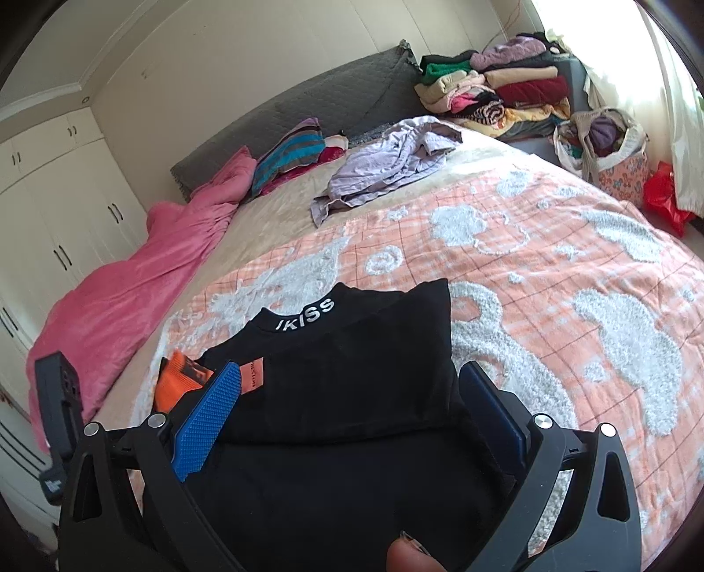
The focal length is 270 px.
Estimate how far from the lens pixel (181, 203) is. Give it in cm. Answer: 215.1
Is it the case that pixel (454, 211) lies farther from the camera than pixel (233, 219)? Reply YES or NO. Answer: NO
Determine whether pixel (266, 137) is located at a distance greater than 100 centimeters from the camera. Reply YES or NO. Answer: YES
